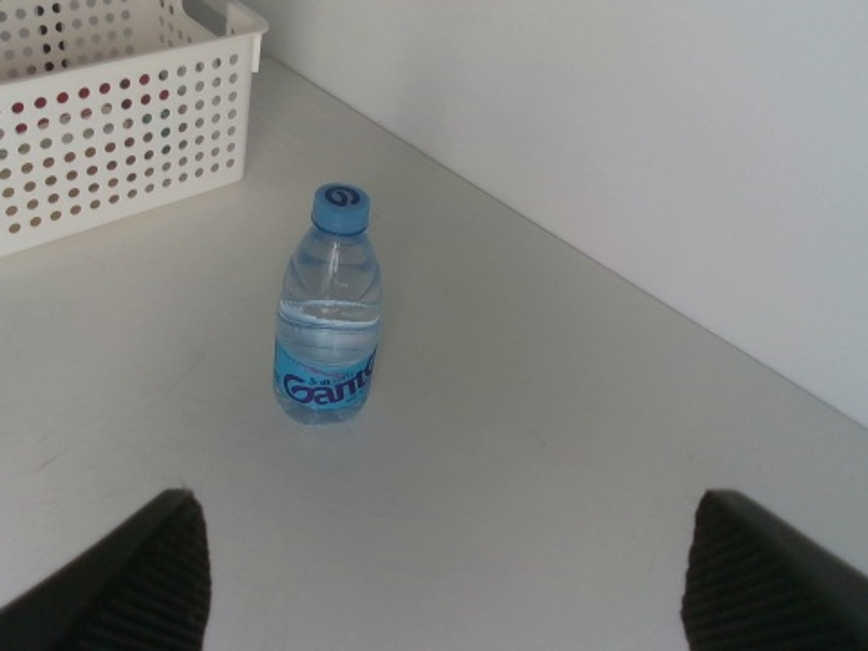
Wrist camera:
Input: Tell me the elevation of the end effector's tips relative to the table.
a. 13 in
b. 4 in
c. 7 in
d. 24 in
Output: a
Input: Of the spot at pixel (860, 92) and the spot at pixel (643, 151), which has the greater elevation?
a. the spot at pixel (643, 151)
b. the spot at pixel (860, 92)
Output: b
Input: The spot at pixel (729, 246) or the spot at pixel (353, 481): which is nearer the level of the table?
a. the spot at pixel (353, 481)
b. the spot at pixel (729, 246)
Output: a
